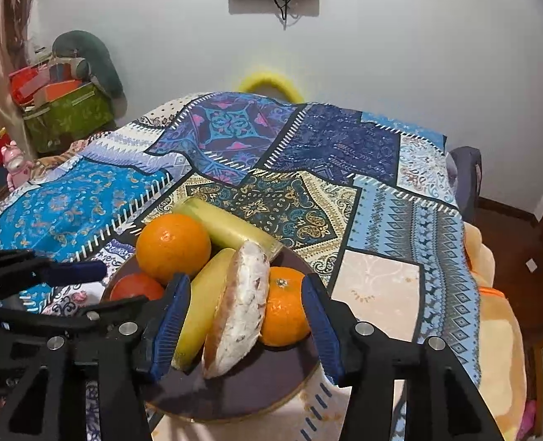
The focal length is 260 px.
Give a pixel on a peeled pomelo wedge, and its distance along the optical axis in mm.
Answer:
[241, 312], 148 mm

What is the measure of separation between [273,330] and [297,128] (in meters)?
0.386

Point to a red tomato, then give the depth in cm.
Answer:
(136,287), 16.5 cm

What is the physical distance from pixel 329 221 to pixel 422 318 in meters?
0.155

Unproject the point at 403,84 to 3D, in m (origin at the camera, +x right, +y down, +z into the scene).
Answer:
(0.642, -0.629, 0.973)

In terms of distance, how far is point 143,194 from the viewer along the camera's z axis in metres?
0.295

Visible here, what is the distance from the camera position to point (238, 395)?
14.7cm

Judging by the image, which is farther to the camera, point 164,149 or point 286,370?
point 164,149

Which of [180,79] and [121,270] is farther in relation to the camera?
[180,79]

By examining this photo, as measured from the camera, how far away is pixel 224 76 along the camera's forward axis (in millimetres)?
1121

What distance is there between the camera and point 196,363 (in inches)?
6.59

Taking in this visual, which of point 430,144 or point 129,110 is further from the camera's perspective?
point 129,110

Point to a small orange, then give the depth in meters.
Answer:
(285, 308), 0.167 meters

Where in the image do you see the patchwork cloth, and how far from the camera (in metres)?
(335, 158), 0.372 metres

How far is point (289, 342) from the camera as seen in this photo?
168 mm

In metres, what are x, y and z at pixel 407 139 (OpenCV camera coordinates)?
(0.252, -0.146, 0.409)

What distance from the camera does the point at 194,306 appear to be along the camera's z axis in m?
0.176

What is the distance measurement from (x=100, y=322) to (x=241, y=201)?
0.246 metres

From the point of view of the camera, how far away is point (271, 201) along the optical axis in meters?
0.317

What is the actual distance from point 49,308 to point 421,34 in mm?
1436

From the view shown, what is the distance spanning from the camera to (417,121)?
3.532 feet

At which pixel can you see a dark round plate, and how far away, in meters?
[252,391], 0.150 meters

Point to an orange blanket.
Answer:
(501, 337)
